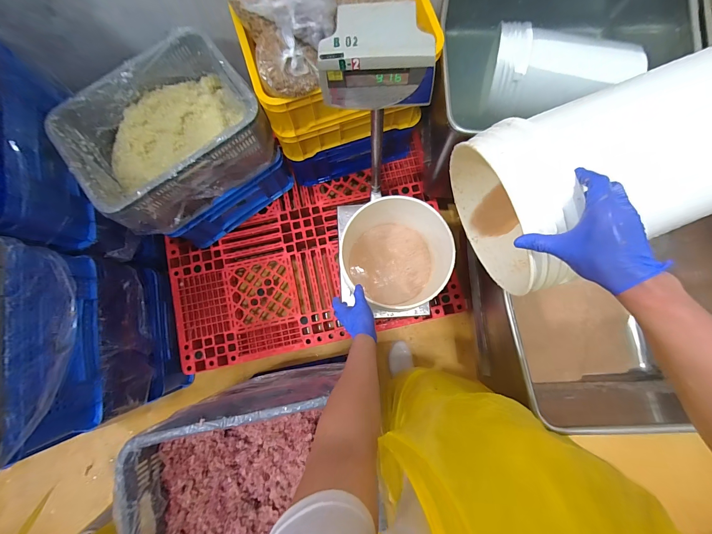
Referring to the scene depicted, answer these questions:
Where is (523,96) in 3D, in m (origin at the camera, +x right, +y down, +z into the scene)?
(0.471, -0.481, 0.845)

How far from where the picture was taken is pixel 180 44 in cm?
85.9

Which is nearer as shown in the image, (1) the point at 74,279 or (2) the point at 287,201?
(1) the point at 74,279

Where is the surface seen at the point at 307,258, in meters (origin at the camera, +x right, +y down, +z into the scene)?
(-0.207, -0.036, 1.277)

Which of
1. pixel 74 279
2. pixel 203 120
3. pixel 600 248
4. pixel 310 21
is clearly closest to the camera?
pixel 600 248

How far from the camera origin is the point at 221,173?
2.996ft

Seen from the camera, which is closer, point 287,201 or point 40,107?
point 40,107

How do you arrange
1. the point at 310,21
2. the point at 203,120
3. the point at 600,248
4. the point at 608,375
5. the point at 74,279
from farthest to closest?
the point at 608,375, the point at 203,120, the point at 74,279, the point at 310,21, the point at 600,248

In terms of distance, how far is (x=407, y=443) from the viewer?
33.6 cm

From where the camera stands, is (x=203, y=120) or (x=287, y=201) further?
(x=287, y=201)

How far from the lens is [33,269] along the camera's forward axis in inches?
28.73

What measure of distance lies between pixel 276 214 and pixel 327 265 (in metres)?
0.309

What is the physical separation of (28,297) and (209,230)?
0.558 metres

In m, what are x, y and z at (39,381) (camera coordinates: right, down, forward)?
(-0.718, 0.259, 0.681)

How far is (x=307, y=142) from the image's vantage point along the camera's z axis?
3.347 feet

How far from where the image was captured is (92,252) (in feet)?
3.041

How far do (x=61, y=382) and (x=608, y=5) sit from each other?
1.939 m

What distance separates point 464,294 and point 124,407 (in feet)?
4.047

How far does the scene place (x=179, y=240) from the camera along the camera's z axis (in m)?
1.291

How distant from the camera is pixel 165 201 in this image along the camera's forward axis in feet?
2.911

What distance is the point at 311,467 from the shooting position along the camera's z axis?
1.173ft

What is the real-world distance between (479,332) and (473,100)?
2.566ft

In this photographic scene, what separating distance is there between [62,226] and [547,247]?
1153 millimetres
